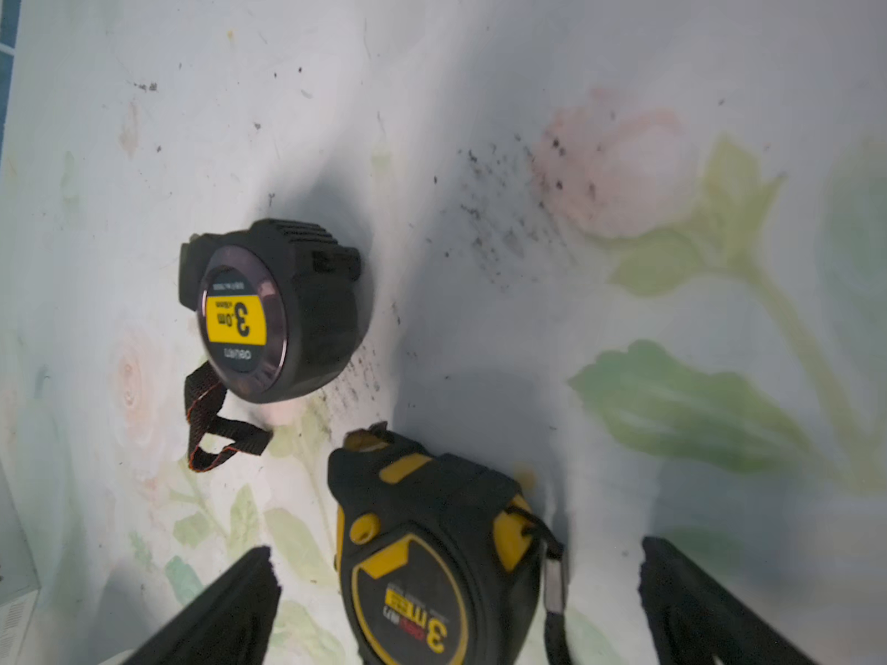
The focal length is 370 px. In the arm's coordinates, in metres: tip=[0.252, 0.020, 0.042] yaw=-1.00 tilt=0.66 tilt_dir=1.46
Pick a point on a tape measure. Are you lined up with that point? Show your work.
Tape measure: pixel (441, 536)
Going straight down, the gripper lands at: (450, 558)
Gap right in the picture ≈ -0.002 m
Gap up in the picture ≈ 0.005 m
Picture right, in the arm's axes = (cos(yaw), sin(yaw)) = (cos(-1.00), sin(-1.00)) = (0.540, -0.841)
Picture up, in the arm's axes = (-sin(yaw), cos(yaw)) = (0.841, 0.540)
Move = gap right * picture right + gap up * picture up = -0.002 * (0.540, -0.841) + 0.005 * (0.841, 0.540) = (0.003, 0.004) m
New position = tip + move = (0.252, 0.020) + (0.003, 0.004) = (0.255, 0.024) m
Length of the move = sqrt(0.003^2 + 0.004^2) = 0.005 m
Lined up (within 0.02 m)? 0.005 < 0.02, so yes
